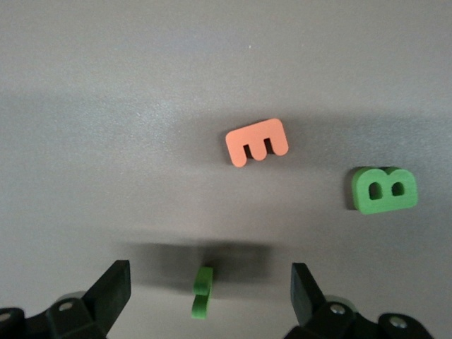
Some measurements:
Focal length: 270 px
**Question:** Check whether the width of the small green letter seen at <388, 190> is under 10mm.
[A] Yes
[B] No
**Answer:** B

**Question:** The small green letter seen at <388, 190>: how long?
[A] 33mm
[B] 72mm
**Answer:** A

